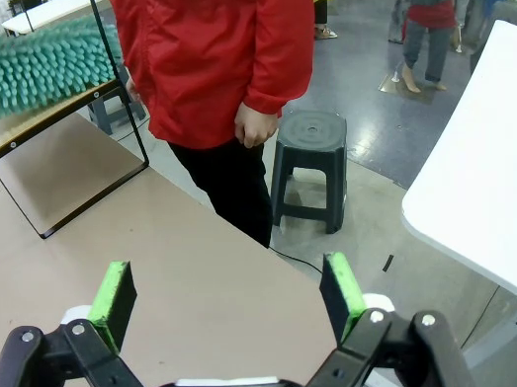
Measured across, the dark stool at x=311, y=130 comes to 28 centimeters.
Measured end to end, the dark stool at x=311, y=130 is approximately 44 centimeters.
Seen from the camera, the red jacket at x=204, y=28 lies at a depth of 57 centimeters.
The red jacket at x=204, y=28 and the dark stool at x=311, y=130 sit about 85 centimeters from each other.
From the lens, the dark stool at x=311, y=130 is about 132 centimeters away.
